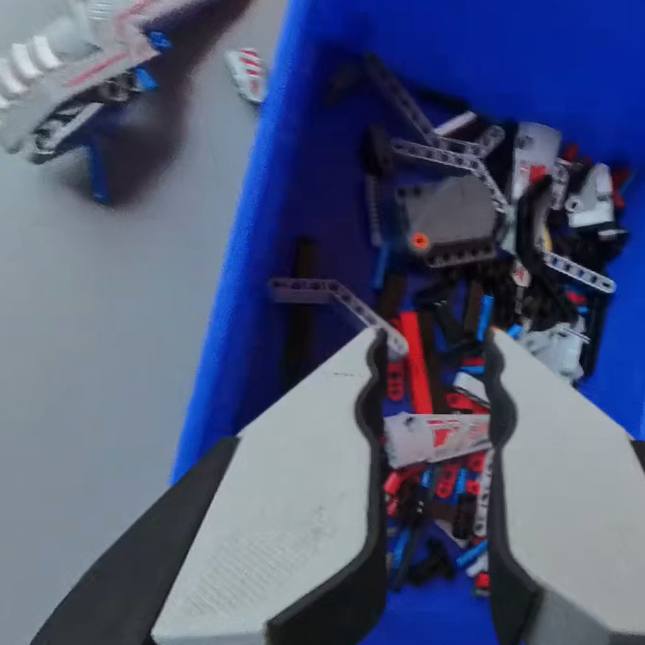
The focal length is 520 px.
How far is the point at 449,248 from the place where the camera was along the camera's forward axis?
0.810ft

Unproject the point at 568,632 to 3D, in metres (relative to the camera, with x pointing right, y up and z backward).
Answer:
(0.031, -0.039, -0.056)

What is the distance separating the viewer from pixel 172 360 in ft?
0.788

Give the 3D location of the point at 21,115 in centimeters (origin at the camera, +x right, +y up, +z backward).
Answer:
(-9.5, 6.7, -21.4)

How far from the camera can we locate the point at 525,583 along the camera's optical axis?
0.061 metres

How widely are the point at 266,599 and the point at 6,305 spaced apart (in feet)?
0.660

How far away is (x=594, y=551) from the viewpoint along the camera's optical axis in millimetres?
63

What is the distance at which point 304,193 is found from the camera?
10.15 inches

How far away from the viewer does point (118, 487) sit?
9.08 inches

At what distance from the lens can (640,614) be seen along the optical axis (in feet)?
0.177

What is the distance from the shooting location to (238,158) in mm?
255

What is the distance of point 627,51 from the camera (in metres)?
0.215

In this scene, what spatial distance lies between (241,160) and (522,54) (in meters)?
0.134

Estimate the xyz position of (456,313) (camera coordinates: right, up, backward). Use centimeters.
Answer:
(7.2, 0.4, -26.4)
